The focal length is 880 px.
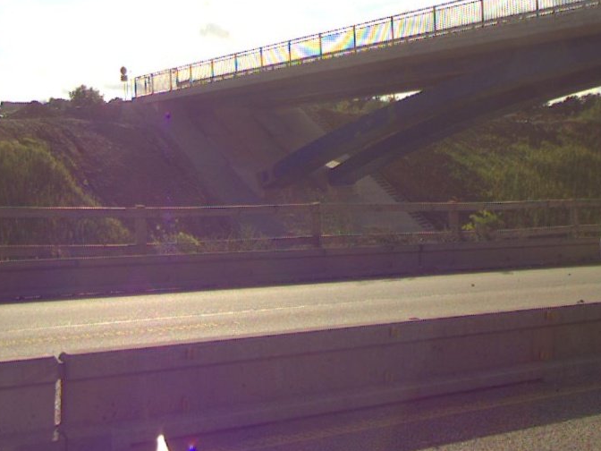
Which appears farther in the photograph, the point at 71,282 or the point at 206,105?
the point at 206,105

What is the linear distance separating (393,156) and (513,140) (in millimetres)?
14536

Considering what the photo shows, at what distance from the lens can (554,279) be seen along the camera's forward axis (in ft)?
42.8

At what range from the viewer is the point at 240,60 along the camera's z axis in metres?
48.4

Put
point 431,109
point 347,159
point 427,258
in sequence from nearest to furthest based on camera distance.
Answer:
point 427,258 < point 431,109 < point 347,159

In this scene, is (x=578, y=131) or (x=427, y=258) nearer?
(x=427, y=258)

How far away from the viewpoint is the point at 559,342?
693 cm

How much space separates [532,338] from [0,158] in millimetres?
42029

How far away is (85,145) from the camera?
5013 centimetres

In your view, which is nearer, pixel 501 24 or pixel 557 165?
pixel 501 24

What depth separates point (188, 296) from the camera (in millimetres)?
10757

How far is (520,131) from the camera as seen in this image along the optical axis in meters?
75.4

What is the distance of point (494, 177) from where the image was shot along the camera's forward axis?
65046mm

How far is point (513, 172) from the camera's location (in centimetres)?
6696

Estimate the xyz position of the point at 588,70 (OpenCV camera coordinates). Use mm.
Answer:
(12431, -6618, 40619)

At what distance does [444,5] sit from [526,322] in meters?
31.5

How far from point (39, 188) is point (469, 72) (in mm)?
21766

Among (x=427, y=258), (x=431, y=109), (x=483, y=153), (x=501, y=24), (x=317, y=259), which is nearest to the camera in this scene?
(x=317, y=259)

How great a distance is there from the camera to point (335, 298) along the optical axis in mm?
10550

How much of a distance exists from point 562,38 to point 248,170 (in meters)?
22.0

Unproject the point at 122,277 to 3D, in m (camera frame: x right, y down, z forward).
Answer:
(-2.56, 0.73, 12.47)

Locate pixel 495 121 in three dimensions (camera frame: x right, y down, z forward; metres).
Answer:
(15.89, -8.36, 75.72)

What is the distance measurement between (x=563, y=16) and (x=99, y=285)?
24.5 m
